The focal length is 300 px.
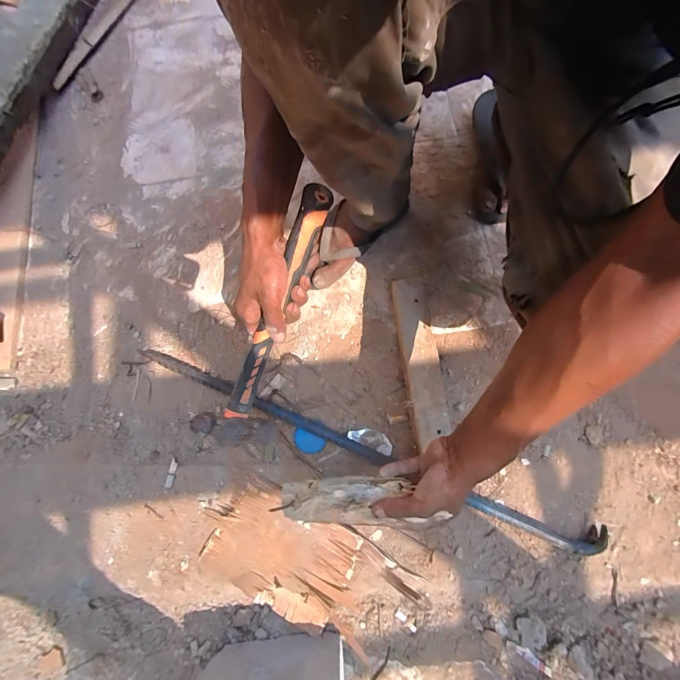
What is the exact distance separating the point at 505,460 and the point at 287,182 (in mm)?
399

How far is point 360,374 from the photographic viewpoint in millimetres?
543

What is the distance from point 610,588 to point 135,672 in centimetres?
73.6

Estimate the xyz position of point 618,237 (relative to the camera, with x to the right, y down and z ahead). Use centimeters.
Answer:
(21.8, -8.1, 23.7)

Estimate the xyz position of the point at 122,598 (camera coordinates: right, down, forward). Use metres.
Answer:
(-0.335, 0.399, 0.466)

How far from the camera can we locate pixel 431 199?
0.587m

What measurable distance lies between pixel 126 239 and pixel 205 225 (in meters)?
0.155

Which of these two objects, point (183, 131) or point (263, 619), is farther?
point (183, 131)

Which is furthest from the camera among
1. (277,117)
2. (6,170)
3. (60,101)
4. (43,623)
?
(60,101)

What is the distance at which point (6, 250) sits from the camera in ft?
1.838

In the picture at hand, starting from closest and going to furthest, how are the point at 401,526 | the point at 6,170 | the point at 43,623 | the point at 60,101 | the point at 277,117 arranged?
the point at 277,117 < the point at 401,526 < the point at 43,623 < the point at 6,170 < the point at 60,101

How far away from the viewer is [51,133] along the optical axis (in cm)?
61.3

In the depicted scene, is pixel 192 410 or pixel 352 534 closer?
pixel 352 534

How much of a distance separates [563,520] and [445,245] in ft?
1.649

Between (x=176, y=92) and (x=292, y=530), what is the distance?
89.8 centimetres

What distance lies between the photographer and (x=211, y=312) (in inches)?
22.25

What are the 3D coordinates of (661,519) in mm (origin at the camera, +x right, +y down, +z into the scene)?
(522, 290, 489)

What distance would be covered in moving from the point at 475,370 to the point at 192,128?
2.460 feet

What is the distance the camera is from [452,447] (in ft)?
1.109

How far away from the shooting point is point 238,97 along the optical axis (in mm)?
636

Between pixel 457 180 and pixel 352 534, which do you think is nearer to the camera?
pixel 352 534

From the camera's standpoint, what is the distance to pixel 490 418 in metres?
0.307

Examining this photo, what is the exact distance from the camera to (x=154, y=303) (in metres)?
0.565
